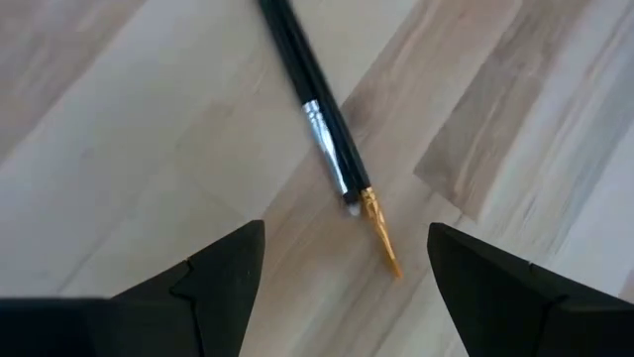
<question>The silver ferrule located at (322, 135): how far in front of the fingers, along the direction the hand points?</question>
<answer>About 3.9cm</answer>
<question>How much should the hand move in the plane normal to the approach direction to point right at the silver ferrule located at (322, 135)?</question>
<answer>0.8cm to the left, 2.5cm up</answer>
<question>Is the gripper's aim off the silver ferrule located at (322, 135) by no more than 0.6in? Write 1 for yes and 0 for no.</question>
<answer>0</answer>
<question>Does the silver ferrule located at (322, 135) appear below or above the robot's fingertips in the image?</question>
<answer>Above</answer>
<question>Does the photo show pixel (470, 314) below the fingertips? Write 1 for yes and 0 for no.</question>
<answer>1</answer>
